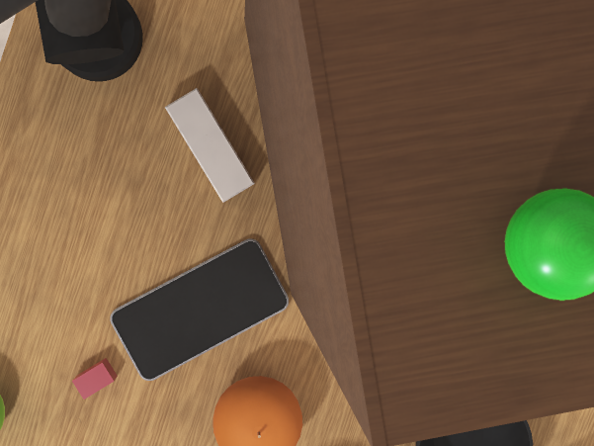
Which one is more distant from the lens: the block near (210, 144) or the surface at (448, 27)? -> the block near (210, 144)
does the surface at (327, 70) sit further than 13 cm away from the lens
Write 1 for yes and 0 for no. -> 1
Estimate the distance that separates the ball near (562, 243) and the phone near (199, 310). I need it in centimeters. -> around 54.4 cm
What's the z-distance of the ball near (562, 243) from the camera? I need it in centimeters. -> around 28.9 cm
When you look at this picture and think about how far things are from the camera, which would you say is nearer, the surface at (486, 361) or the surface at (126, 70)? -> the surface at (486, 361)
Quick one: depth of the phone near (199, 310)? I need it in centimeters. -> around 79.7 cm
